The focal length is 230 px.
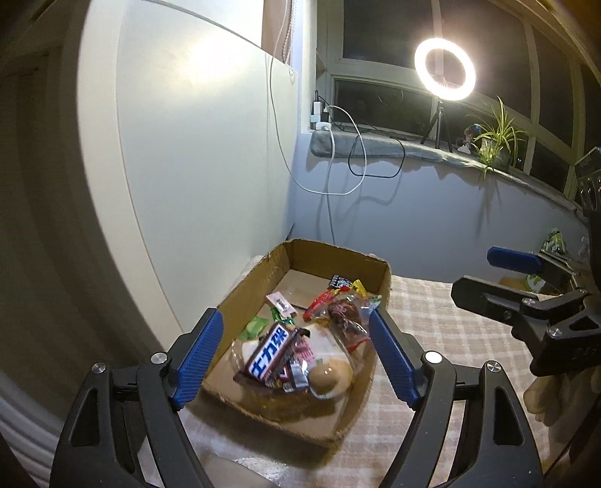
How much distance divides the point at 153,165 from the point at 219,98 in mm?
143

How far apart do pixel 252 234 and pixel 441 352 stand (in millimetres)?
387

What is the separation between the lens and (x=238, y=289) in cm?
27.2

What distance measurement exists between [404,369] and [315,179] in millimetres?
720

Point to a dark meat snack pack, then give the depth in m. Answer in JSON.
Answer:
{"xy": [344, 319], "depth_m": 0.240}

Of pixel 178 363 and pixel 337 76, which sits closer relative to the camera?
pixel 178 363

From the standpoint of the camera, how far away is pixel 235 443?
160 mm

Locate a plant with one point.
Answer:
(496, 139)

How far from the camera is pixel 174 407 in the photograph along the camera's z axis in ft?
0.182

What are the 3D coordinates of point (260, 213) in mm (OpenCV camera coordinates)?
(-74, -75, 477)

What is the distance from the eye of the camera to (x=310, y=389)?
180mm

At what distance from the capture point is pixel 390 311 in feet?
1.045

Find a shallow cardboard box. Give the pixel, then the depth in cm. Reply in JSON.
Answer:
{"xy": [340, 257], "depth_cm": 35.0}

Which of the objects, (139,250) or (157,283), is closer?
(139,250)

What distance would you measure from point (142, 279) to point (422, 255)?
86.4 centimetres

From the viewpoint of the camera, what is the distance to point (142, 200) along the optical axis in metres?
0.163

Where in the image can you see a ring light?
(445, 70)

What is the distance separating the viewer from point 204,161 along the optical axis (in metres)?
0.247

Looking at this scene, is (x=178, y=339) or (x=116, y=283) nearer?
(x=178, y=339)

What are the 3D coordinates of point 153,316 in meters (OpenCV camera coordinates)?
(-0.136, 0.064, 0.183)

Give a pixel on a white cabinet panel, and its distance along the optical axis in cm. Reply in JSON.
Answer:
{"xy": [195, 161], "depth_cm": 23.0}

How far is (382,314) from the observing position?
0.342ft
